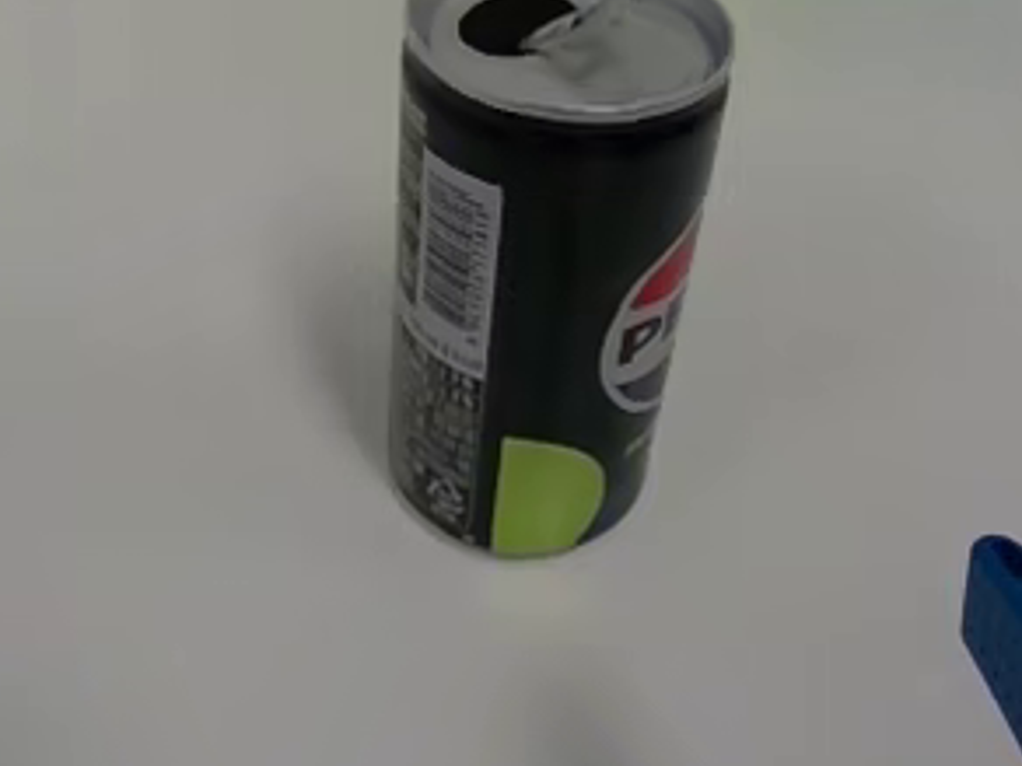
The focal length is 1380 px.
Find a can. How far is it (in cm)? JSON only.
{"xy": [554, 152], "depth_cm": 20.4}
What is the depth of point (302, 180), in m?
0.349
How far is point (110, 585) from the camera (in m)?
0.253
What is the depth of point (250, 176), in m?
0.350
